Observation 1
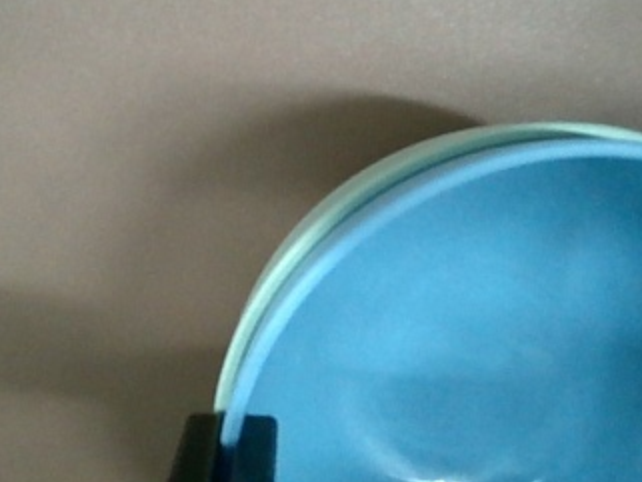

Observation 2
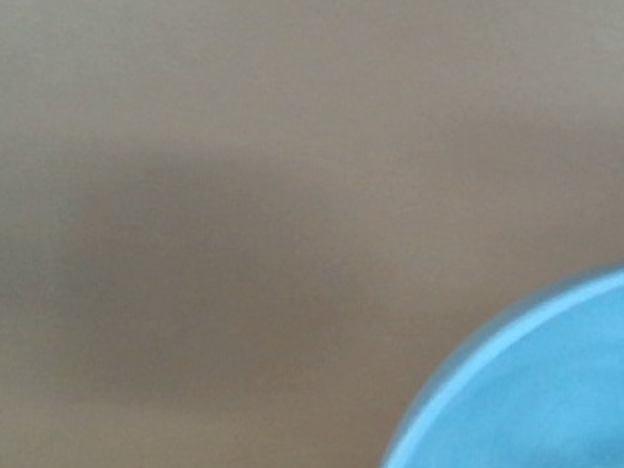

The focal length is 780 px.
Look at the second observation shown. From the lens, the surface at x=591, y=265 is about 42.1 centimeters away.
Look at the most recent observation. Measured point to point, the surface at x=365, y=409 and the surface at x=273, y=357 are 6.2 centimeters apart.
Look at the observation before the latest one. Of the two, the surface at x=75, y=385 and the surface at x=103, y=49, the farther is the surface at x=75, y=385.
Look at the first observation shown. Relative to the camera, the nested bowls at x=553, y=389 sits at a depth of 20.1 centimeters.
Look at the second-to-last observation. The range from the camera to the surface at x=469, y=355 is 19.6 centimeters.
